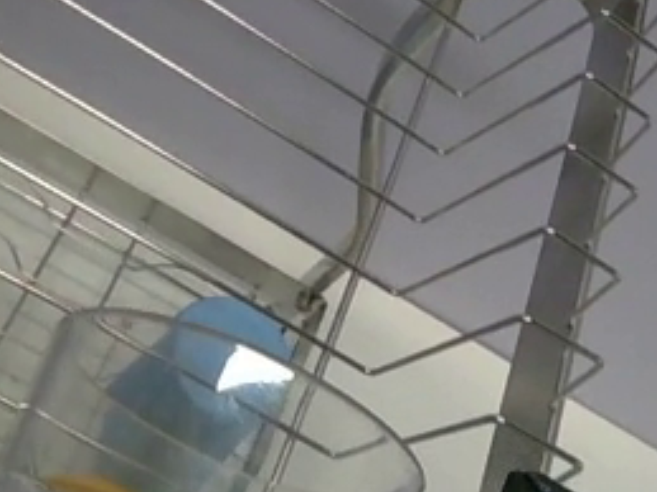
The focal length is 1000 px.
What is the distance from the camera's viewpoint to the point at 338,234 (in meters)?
0.709

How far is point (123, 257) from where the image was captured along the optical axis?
0.616m

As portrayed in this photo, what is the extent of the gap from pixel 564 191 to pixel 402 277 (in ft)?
1.286

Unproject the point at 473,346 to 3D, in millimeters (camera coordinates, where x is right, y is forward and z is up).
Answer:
(109, 762, -78)

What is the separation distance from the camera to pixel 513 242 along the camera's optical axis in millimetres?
649

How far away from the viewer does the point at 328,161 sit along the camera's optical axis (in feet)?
2.064

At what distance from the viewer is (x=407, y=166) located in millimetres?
636

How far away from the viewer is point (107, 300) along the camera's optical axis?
59.9cm

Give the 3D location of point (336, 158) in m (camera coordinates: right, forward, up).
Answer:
(0.004, 0.648, 0.054)

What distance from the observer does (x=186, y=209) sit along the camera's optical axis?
2.235ft

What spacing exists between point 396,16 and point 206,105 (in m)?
0.158

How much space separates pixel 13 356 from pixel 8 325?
1.9 centimetres

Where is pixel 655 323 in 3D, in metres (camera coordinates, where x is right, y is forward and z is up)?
(0.221, 0.683, -0.054)

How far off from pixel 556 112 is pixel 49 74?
32.6cm

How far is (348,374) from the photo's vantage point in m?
0.695

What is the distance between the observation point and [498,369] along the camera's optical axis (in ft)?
2.512
